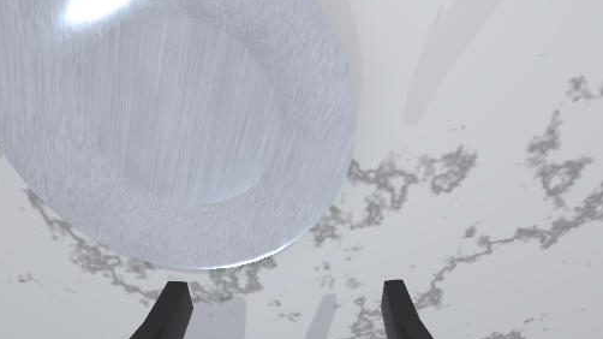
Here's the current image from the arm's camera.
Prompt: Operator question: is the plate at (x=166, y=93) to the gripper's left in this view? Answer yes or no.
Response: yes

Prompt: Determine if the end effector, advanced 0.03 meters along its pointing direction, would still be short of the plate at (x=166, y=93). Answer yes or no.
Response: yes

